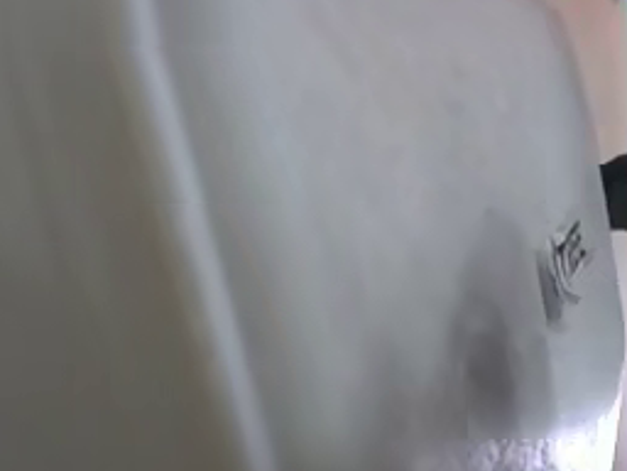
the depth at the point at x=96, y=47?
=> ~0.062 m.
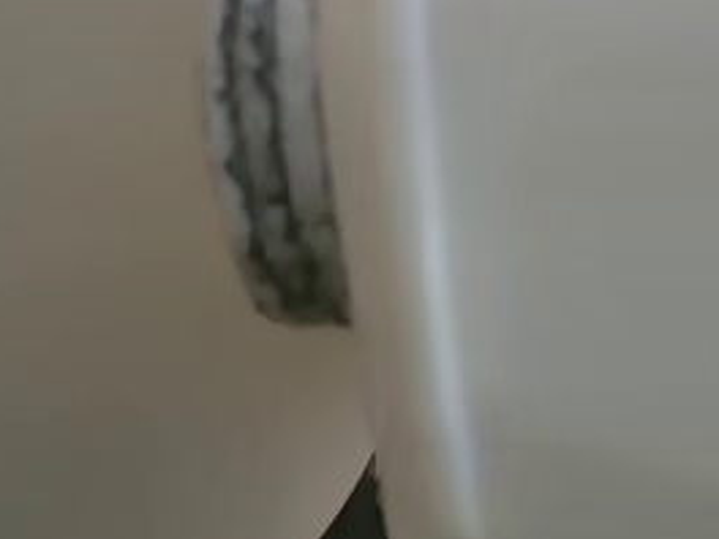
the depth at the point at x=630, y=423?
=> ~0.053 m.
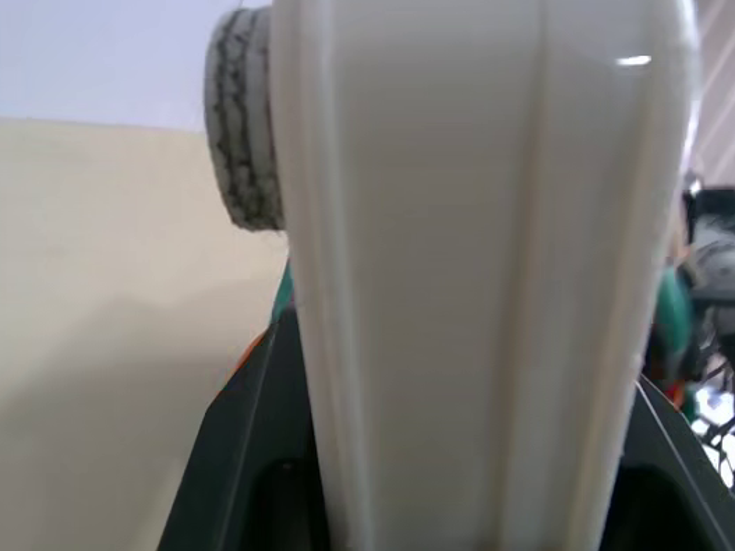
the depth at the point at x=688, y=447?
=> ~0.063 m.
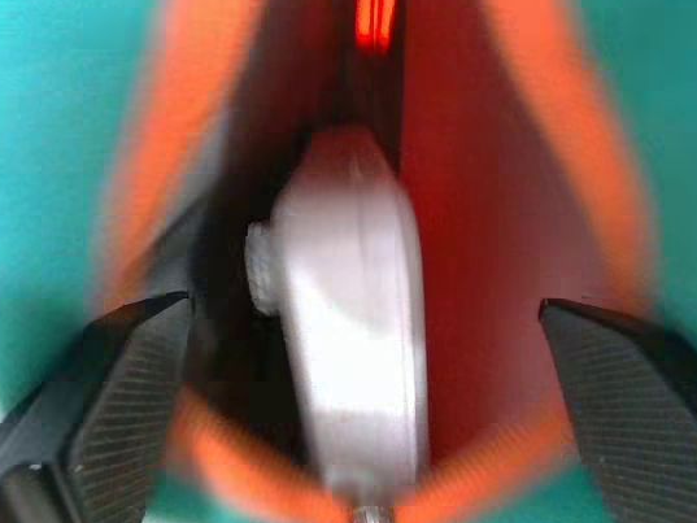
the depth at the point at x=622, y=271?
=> ~0.088 m.
